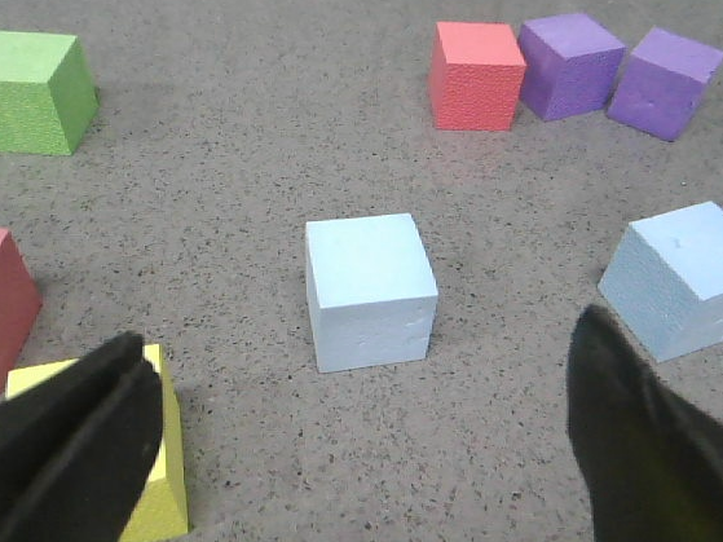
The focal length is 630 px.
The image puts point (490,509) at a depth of 30.6 centimetres.
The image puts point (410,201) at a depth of 44.4 centimetres.
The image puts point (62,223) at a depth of 41.3 centimetres.
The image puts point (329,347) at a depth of 33.2 centimetres.
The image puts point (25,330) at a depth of 35.2 centimetres.
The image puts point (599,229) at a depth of 43.4 centimetres.
